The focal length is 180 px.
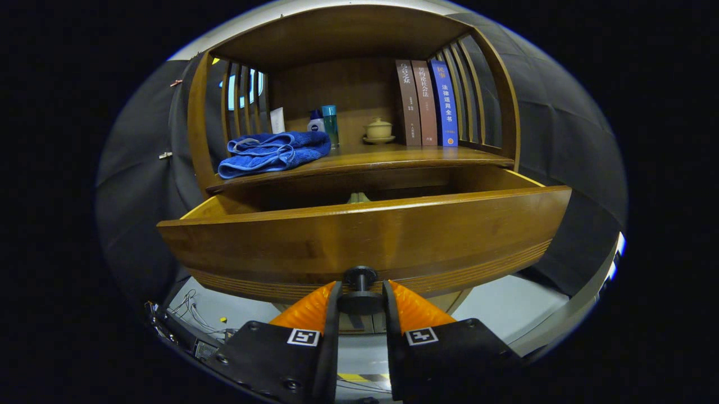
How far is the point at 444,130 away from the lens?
354mm

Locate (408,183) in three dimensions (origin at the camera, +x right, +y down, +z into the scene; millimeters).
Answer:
(103, -69, 414)

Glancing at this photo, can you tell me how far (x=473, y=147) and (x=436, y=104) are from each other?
143mm

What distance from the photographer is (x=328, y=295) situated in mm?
115

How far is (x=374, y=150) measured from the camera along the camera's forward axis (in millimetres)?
360

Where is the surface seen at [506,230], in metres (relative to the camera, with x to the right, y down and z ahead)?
(0.139, 0.024, 0.138)

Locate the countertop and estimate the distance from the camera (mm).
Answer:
(394,158), 258 mm

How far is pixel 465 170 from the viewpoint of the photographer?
34.8 cm

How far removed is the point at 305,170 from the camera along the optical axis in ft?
0.777

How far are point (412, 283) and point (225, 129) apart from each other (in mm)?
441

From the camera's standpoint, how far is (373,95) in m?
0.459

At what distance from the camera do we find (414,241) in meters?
0.138

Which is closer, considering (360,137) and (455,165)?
(455,165)

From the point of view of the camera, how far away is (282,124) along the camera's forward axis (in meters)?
0.435

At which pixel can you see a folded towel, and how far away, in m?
(272,152), 0.257 m

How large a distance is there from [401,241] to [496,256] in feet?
0.378

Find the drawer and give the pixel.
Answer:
(359, 235)

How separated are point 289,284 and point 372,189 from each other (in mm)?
303

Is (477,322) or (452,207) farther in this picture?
(452,207)

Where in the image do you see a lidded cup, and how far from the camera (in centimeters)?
[379, 130], 43.3 centimeters

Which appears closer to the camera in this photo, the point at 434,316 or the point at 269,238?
the point at 434,316
